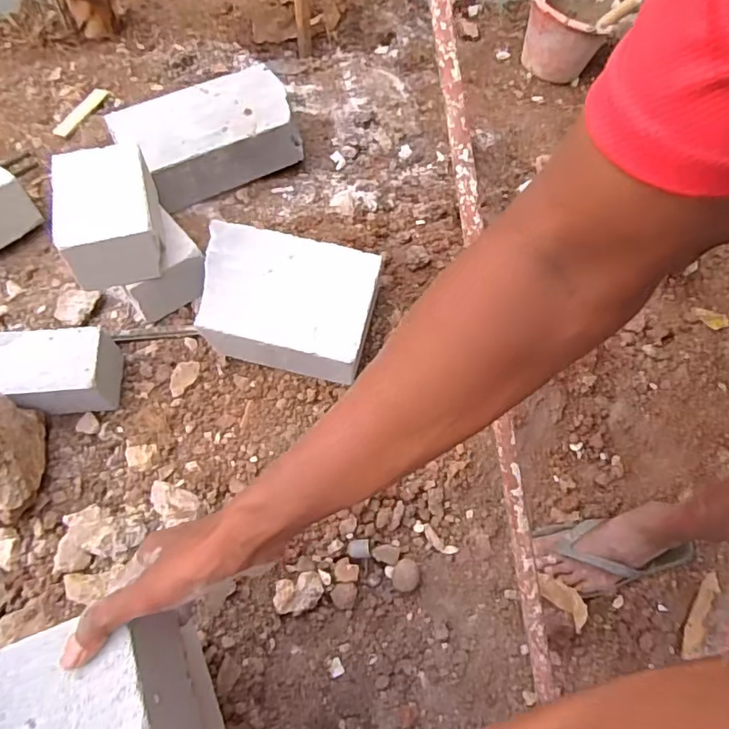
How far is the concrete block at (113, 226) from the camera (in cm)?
80.7
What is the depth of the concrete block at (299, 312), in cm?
87.6
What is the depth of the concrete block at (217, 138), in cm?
104.2
